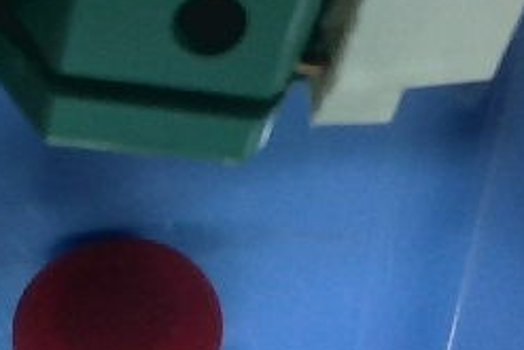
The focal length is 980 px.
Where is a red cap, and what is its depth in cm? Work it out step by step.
Location: (121, 319)
Endpoints: (13, 329), (221, 329)
Apparent span = 221 - 13 = 208 px
Actual span ≈ 3.7 cm
Depth = focal length × actual span / apparent span = 980 × 3.7 / 208 = 17.4 cm
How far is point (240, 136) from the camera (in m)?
0.122
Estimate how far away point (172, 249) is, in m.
0.189
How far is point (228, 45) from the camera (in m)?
0.114
